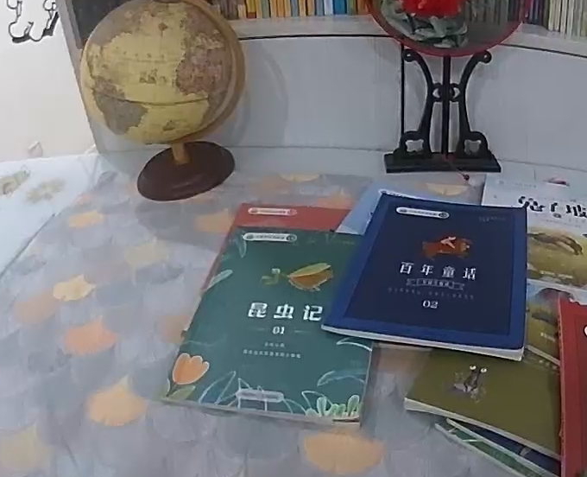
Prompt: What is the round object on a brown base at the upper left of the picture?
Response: A globe

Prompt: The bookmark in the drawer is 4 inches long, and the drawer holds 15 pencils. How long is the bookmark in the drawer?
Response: The bookmark in the drawer is 4 inches long.

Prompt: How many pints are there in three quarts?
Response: There are six pints in three quarts.

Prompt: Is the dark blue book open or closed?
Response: Closed

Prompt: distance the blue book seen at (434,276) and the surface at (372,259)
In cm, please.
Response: 6.2

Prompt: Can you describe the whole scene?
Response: Several books with colourful covers lie overlapping on a table with a patterned grey and orange cloth. Behind them are an antique-style globe and an ornate black stand holding a round decorative piece. A row of books is partly visible along the top edge.

